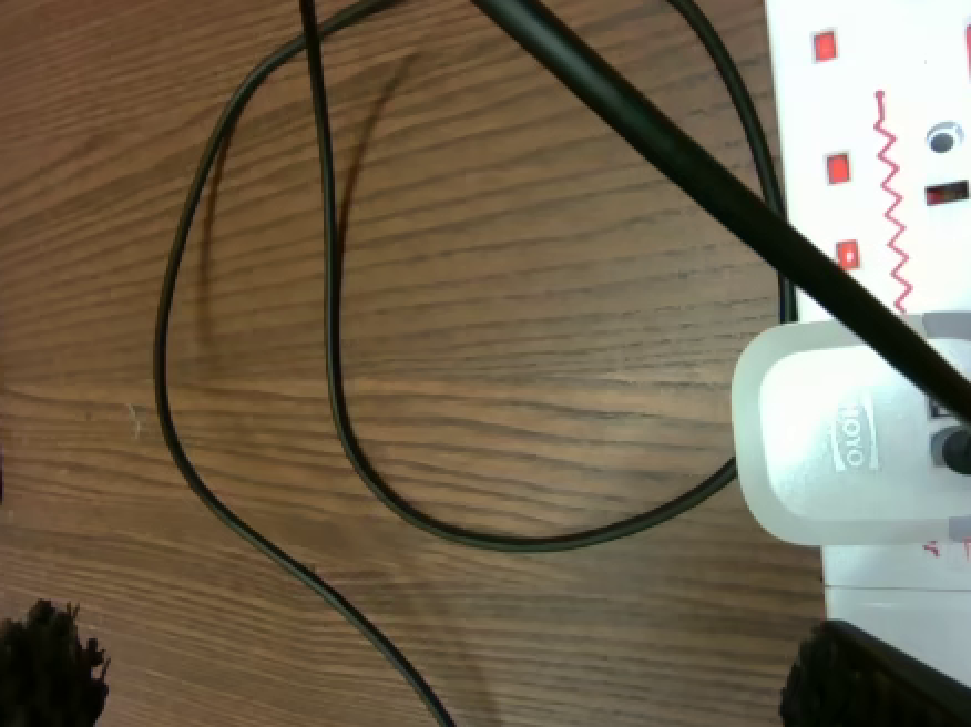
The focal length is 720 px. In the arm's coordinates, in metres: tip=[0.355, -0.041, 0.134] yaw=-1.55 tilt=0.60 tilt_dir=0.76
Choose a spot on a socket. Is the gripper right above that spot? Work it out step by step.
Socket: at (943, 151)
Where the gripper would land: (653, 505)
Error right in the image ≈ 0.072 m
Error up in the image ≈ 0.094 m
Image right, in the arm's axes = (cos(yaw), sin(yaw)) = (cos(-1.55), sin(-1.55)) = (0.021, -1.000)
Image up, in the arm's axes = (-sin(yaw), cos(yaw)) = (1.000, 0.021)
Move = error right × image right + error up × image up = 0.072 × (0.021, -1.000) + 0.094 × (1.000, 0.021) = (0.096, -0.070) m
Goal = tip + move = (0.355, -0.041) + (0.096, -0.070) = (0.451, -0.111) m
Length of the move = √(0.096² + (-0.070)²) = 0.119 m
Lined up (within 0.02 m)? 0.119 ≥ 0.02, so no
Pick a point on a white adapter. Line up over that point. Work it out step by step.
White adapter: at (865, 442)
Where the gripper would land: (653, 505)
Error right in the image ≈ 0.053 m
Error up in the image ≈ 0.025 m
Image right, in the arm's axes = (cos(yaw), sin(yaw)) = (cos(-1.55), sin(-1.55)) = (0.021, -1.000)
Image up, in the arm's axes = (-sin(yaw), cos(yaw)) = (1.000, 0.021)
Move = error right × image right + error up × image up = 0.053 × (0.021, -1.000) + 0.025 × (1.000, 0.021) = (0.026, -0.052) m
Goal = tip + move = (0.355, -0.041) + (0.026, -0.052) = (0.381, -0.093) m
Length of the move = √(0.026² + (-0.052)²) = 0.058 m
Lined up before moving (within 0.02 m)? 0.058 ≥ 0.02, so no
